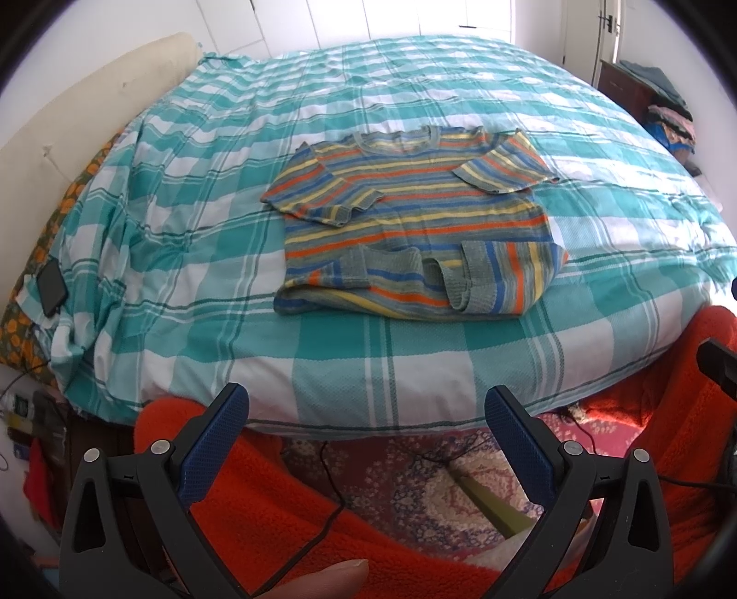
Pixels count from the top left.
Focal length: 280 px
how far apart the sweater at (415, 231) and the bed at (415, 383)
Close to 18.9 centimeters.
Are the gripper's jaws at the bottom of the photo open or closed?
They are open.
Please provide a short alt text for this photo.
A striped long-sleeved garment lies partly folded on a bed with a teal and white plaid cover, viewed from above a pair of gripper jaws.
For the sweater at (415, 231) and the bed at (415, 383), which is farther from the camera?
I'd go with the sweater.
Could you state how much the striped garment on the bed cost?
The price of the garment cannot be determined from the photo.
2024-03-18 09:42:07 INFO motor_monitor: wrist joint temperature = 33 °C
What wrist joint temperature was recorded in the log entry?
The recorded wrist joint temperature was 33 °C.
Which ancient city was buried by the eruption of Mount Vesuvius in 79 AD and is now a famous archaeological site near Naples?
Pompeii
